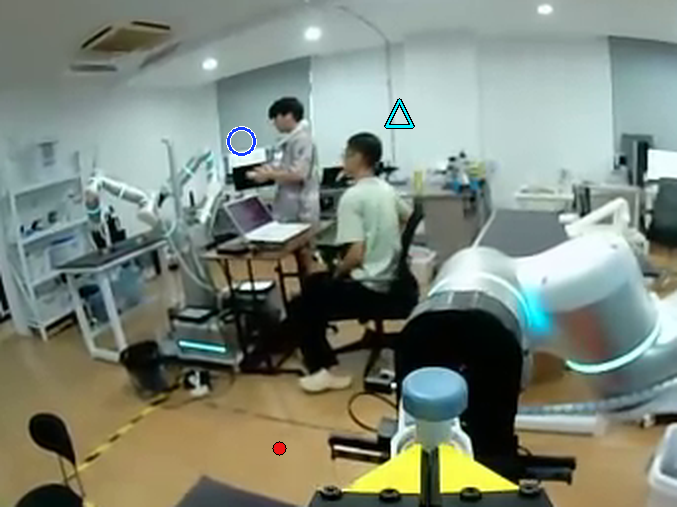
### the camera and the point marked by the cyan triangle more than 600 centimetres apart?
No

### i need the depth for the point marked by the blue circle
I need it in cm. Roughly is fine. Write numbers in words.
Five hundred ninety-one centimetres

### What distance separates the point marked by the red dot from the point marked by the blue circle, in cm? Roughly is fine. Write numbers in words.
Five hundred two centimetres

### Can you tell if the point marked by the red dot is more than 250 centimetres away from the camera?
No

